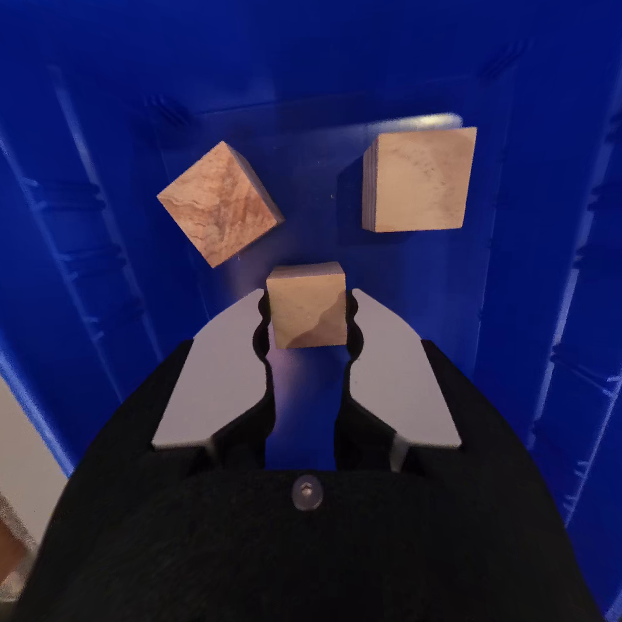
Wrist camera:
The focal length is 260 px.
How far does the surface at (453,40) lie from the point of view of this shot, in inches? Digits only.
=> 4.1
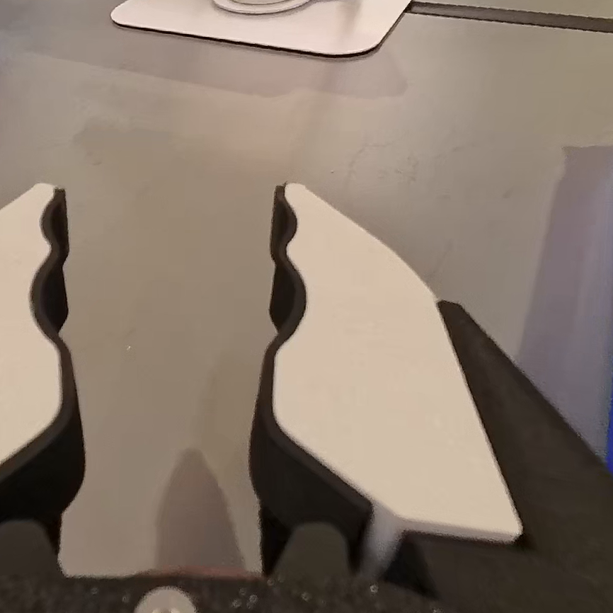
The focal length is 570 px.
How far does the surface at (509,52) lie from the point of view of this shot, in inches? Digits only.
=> 15.7
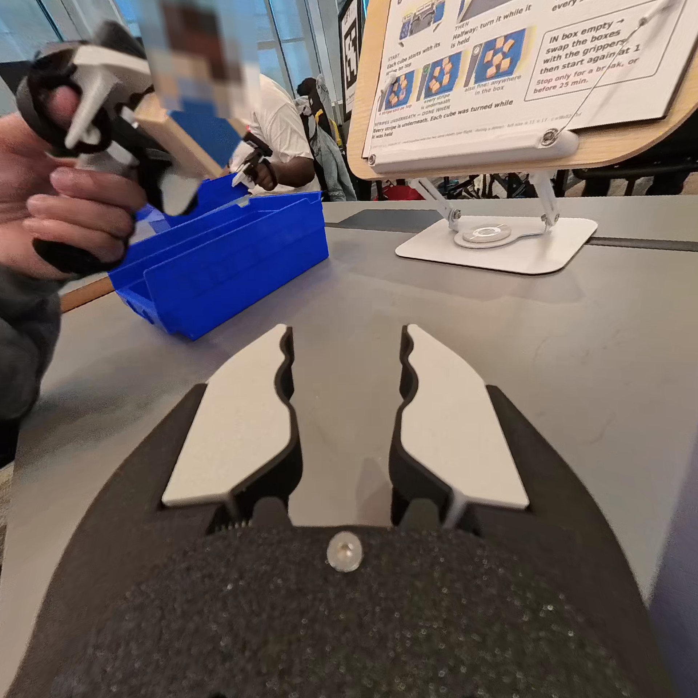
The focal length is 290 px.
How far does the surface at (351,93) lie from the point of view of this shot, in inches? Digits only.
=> 42.5
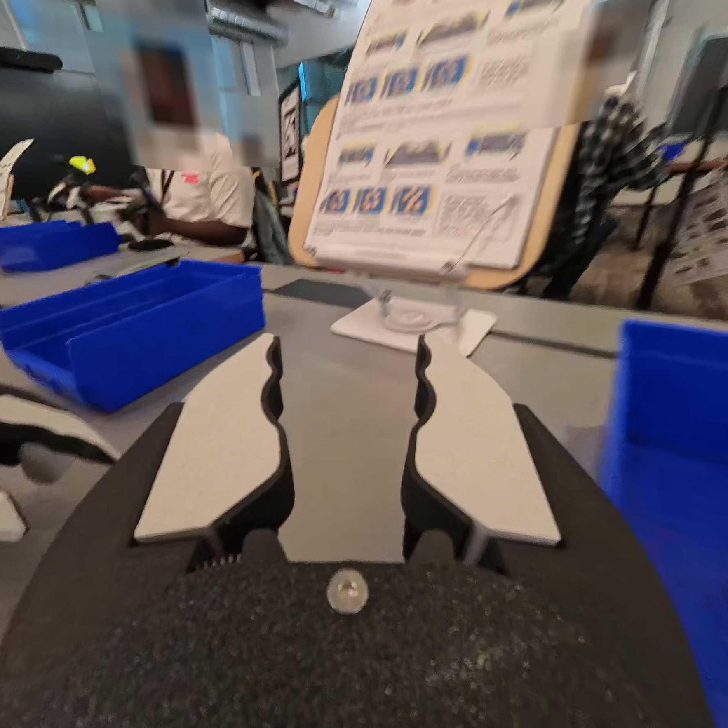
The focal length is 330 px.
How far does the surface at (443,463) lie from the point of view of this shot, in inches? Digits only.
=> 2.9
